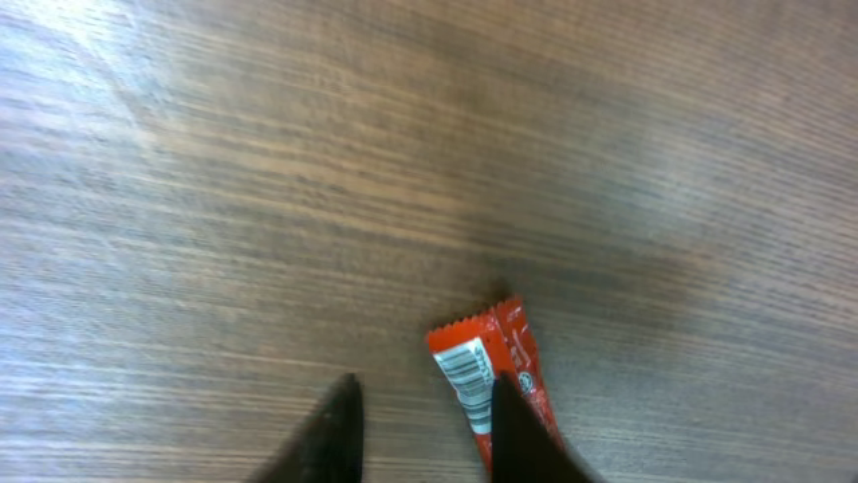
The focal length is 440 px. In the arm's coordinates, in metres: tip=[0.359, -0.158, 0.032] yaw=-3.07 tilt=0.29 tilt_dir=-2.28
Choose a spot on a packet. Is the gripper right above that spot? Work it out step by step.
Packet: pixel (484, 346)
Going straight down, the gripper lands at: (397, 313)
Offset right in the picture: about 0.026 m
Offset up in the picture: about -0.010 m
Picture right, in the arm's axes = (cos(yaw), sin(yaw)) = (cos(-3.07), sin(-3.07)) = (-0.997, -0.072)
Picture up, in the arm's axes = (-sin(yaw), cos(yaw)) = (0.072, -0.997)
Move = offset right * picture right + offset up * picture up = 0.026 * (-0.997, -0.072) + (-0.010) * (0.072, -0.997) = (-0.027, 0.008) m
Target = tip + move = (0.359, -0.158) + (-0.027, 0.008) = (0.332, -0.150) m
Length of the move = sqrt((-0.027)^2 + 0.008^2) = 0.028 m
Lined up (within 0.02 m)? 0.028 >= 0.02, so no
